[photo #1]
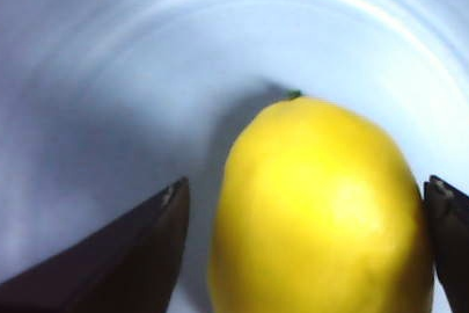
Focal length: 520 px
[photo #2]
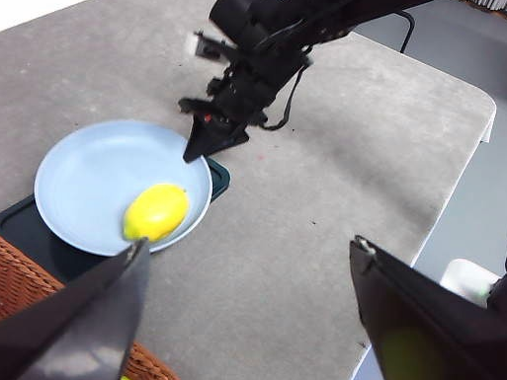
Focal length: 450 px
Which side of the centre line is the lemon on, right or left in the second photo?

Left

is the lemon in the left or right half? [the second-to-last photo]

Right

